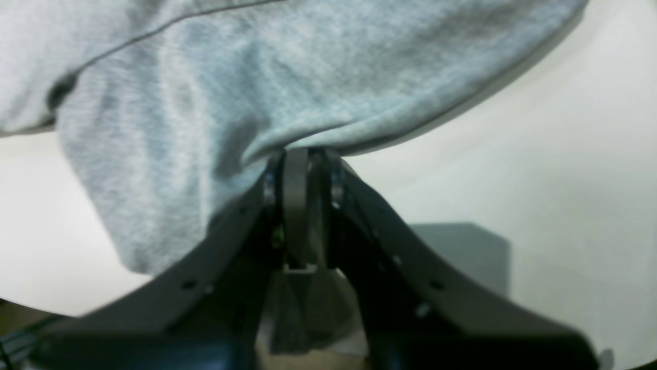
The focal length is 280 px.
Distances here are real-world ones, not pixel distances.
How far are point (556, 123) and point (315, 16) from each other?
0.09 meters

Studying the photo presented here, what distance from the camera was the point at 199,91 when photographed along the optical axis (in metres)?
0.12

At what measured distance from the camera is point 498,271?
105 mm

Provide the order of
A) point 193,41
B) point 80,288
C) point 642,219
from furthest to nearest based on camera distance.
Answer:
point 80,288 → point 193,41 → point 642,219

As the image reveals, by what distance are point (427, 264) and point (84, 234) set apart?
19.6cm

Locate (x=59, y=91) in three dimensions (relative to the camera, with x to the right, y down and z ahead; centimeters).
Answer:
(-14.6, -5.1, 15.1)

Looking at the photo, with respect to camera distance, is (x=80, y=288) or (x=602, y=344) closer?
(x=602, y=344)

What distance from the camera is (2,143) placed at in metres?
0.17

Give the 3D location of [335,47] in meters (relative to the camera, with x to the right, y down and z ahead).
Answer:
(0.003, -0.053, 0.109)

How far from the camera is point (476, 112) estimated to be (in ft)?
0.33

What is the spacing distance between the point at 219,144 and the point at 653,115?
0.489 feet

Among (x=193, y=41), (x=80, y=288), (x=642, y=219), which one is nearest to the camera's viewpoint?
(x=642, y=219)

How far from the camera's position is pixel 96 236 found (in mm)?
162

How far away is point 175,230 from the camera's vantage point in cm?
13.0

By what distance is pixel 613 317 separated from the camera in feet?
0.32

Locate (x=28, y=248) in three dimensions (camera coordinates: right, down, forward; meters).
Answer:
(-0.195, 0.041, 0.180)

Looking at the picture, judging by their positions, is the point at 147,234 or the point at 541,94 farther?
the point at 147,234

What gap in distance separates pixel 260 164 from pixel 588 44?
121 millimetres

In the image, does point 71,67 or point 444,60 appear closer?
point 444,60

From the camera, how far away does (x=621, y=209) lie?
91 millimetres

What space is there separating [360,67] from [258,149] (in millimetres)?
52

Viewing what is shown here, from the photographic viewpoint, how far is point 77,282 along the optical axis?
173 mm

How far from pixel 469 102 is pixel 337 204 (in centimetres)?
6.3
